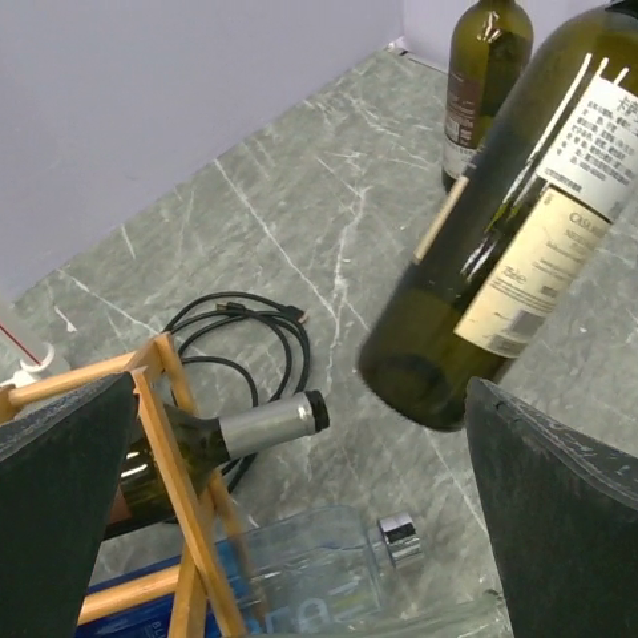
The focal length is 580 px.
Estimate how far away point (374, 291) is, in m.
0.60
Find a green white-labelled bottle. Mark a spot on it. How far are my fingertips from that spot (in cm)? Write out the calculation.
Where the fingertips would meet: at (297, 390), depth ≈ 14.9 cm
Green white-labelled bottle: at (598, 100), depth ≈ 24.4 cm
Forward = object depth − fingertip depth = 24.4 − 14.9 = 9.5 cm
Right of the fingertips ≈ 12.5 cm
Down from the fingertips ≈ -11.3 cm
Straight-line distance = √(forward² + right² + down²) = √(9.5² + 12.5² + (-11.3)²) = 19.3 cm
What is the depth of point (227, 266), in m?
0.64
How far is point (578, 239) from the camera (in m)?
0.26
